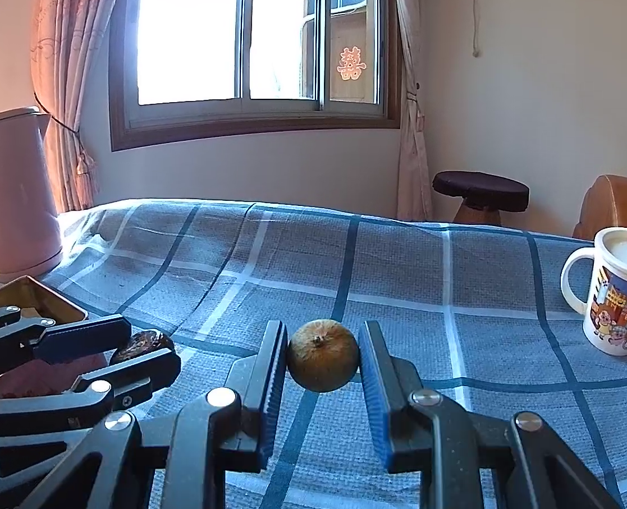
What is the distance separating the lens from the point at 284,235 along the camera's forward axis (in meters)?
0.392

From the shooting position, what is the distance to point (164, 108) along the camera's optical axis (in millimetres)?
1158

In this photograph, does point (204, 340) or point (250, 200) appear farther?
point (250, 200)

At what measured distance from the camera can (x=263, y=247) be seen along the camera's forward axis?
1.270ft

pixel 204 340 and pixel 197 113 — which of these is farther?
pixel 197 113

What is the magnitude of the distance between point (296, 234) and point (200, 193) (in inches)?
42.44

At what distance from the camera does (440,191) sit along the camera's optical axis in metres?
1.912

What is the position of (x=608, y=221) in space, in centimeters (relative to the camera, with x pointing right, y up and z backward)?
(105.8, 10.7, -89.4)

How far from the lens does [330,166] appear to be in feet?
6.136

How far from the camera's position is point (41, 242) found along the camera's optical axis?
0.372m

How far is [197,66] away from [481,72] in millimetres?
1883

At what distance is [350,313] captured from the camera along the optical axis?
0.316 metres

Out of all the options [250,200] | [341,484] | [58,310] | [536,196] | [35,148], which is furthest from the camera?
[536,196]

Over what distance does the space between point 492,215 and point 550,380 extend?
6.153ft

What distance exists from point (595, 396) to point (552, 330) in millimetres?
95

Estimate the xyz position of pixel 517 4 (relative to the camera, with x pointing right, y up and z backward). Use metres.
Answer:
(1.389, 1.694, -1.570)

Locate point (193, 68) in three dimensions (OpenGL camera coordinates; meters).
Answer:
(-0.512, 0.780, -1.238)

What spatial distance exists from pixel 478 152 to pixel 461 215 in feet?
1.982

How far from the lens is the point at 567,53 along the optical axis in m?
1.481

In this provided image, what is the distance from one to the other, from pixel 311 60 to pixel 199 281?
1736mm

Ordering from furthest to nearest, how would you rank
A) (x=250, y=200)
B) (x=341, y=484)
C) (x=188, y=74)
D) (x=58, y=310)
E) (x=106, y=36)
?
(x=250, y=200), (x=188, y=74), (x=106, y=36), (x=58, y=310), (x=341, y=484)

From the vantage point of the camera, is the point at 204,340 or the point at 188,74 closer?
the point at 204,340

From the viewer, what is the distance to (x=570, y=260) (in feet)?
0.892
